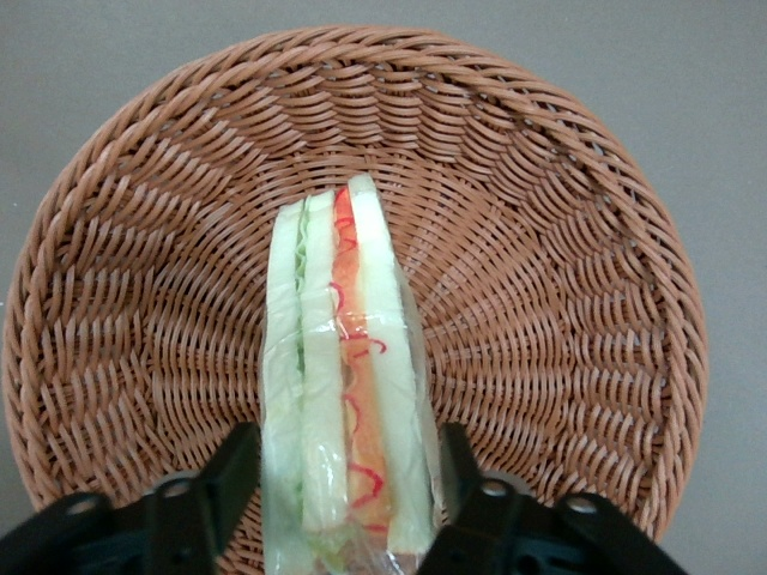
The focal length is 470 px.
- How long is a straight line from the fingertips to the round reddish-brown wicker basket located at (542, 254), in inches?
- The fingertips are 5.1in from the round reddish-brown wicker basket located at (542, 254).
